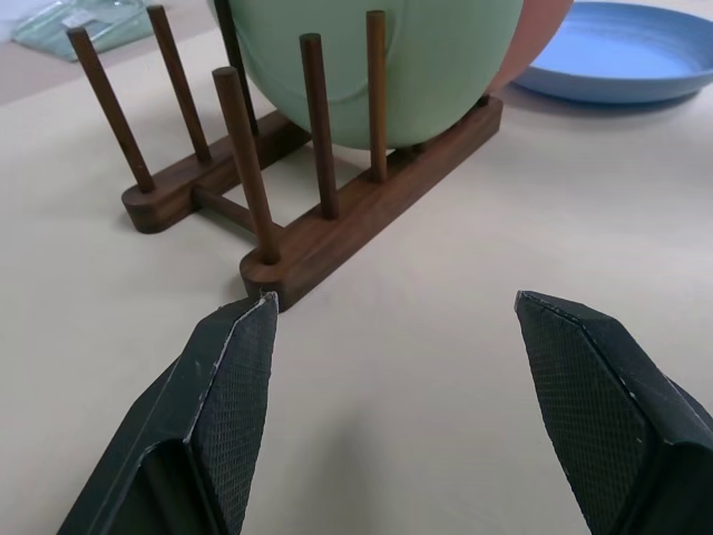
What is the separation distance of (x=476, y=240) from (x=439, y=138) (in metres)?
0.076

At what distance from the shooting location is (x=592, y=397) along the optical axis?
7.2 cm

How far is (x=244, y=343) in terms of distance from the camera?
0.082m

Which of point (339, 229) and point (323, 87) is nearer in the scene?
point (323, 87)

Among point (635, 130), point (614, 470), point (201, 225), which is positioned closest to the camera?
point (614, 470)

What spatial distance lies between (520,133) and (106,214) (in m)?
0.260

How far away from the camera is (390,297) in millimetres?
190

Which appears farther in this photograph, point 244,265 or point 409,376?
point 244,265

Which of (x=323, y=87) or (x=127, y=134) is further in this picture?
(x=127, y=134)

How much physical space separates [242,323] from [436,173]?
0.191 metres

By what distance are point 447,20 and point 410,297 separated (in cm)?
11.3

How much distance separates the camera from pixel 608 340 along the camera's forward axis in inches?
2.86

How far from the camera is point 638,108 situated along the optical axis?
0.303 meters

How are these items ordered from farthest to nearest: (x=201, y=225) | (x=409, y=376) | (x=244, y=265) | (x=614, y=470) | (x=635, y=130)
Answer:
1. (x=635, y=130)
2. (x=201, y=225)
3. (x=244, y=265)
4. (x=409, y=376)
5. (x=614, y=470)

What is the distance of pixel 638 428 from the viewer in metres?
0.061

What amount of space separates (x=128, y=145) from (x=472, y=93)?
17.1cm

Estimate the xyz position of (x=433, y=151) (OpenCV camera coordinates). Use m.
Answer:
(0.043, -0.067, 0.250)

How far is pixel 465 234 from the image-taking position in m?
0.219

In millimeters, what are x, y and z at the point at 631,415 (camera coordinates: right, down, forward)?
(39, 21, 62)

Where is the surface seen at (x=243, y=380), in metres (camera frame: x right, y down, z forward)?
(-0.020, 0.020, 0.079)

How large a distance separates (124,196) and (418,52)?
168 mm

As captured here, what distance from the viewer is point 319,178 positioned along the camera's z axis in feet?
0.646

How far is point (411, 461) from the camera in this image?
0.439 feet
